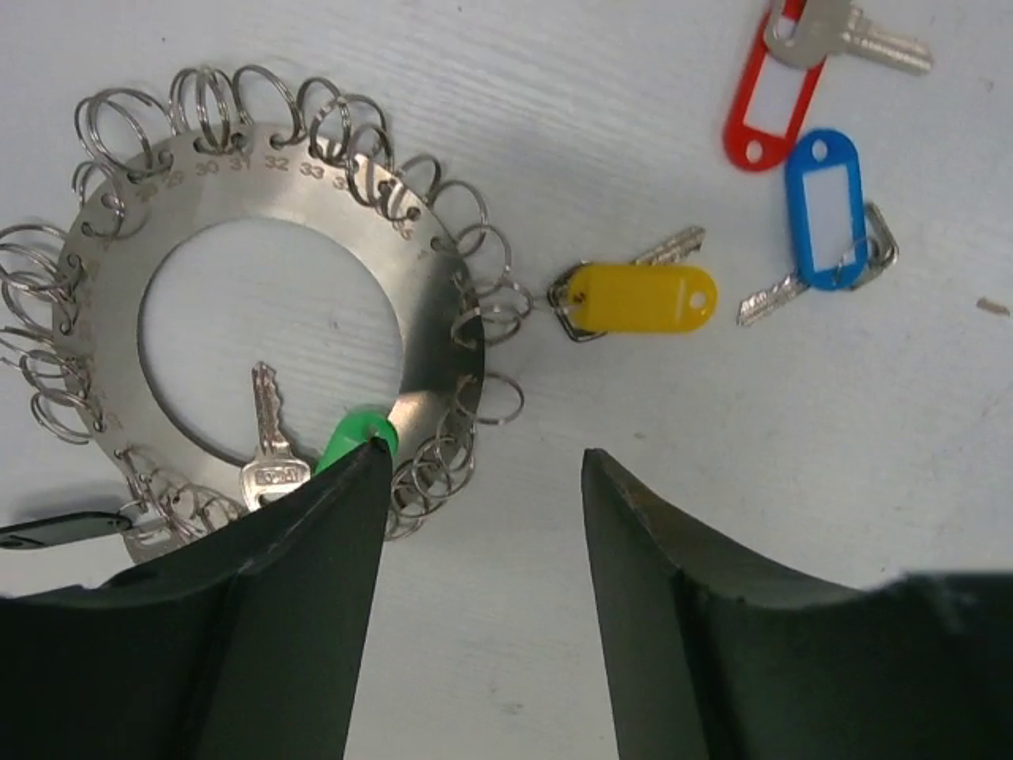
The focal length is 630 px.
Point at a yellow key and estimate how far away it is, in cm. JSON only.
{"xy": [613, 296], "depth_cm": 19.7}
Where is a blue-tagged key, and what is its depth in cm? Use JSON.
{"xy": [820, 174], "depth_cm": 18.7}
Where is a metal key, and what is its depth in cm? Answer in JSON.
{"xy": [852, 30], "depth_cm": 17.5}
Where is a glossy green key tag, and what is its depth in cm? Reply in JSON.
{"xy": [368, 423], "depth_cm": 21.0}
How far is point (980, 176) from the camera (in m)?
0.19
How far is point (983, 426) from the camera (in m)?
0.22
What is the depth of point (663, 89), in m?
0.18
